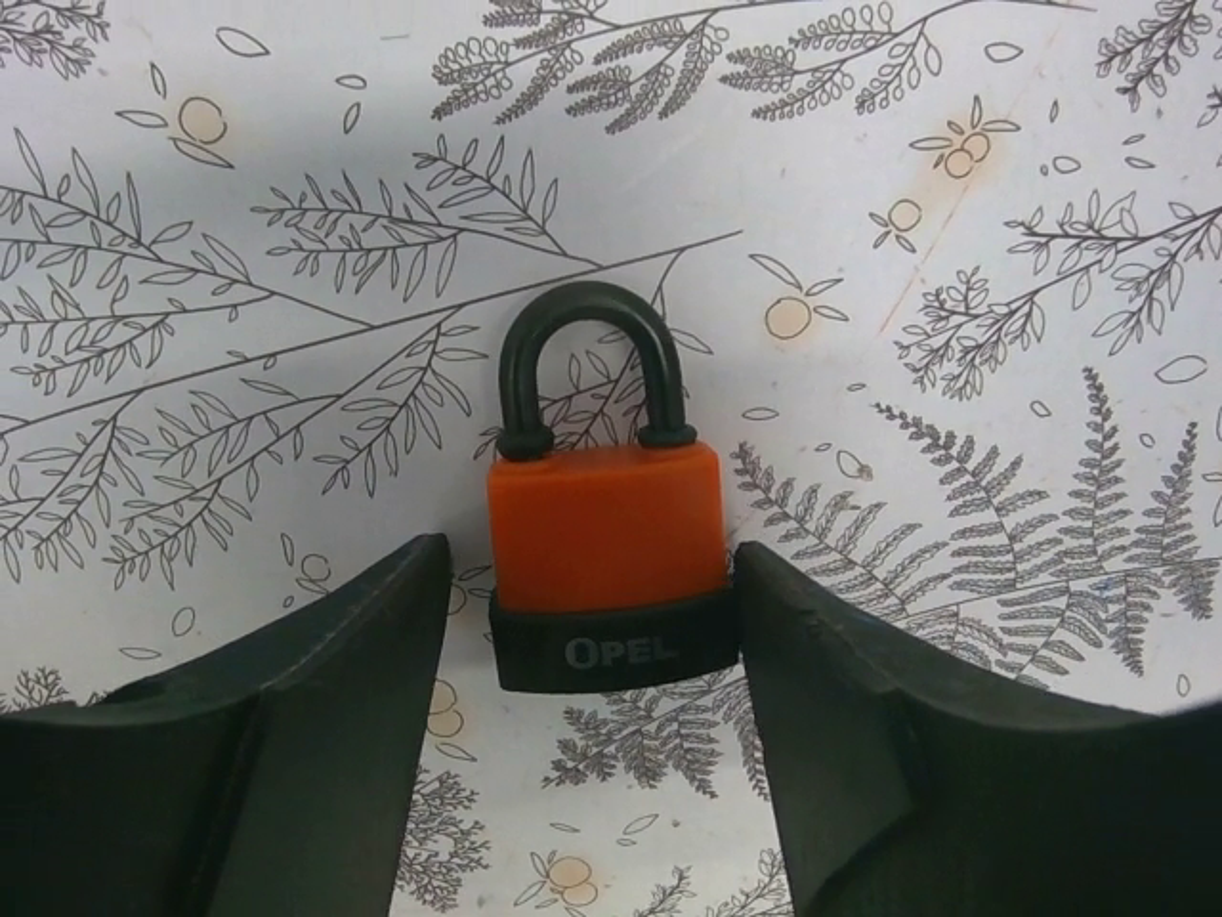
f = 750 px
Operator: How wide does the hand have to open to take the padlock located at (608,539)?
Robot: Roughly 40 mm.
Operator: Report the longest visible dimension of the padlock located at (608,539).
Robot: It's 72 mm long.
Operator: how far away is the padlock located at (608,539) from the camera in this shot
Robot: Somewhere near 129 mm.
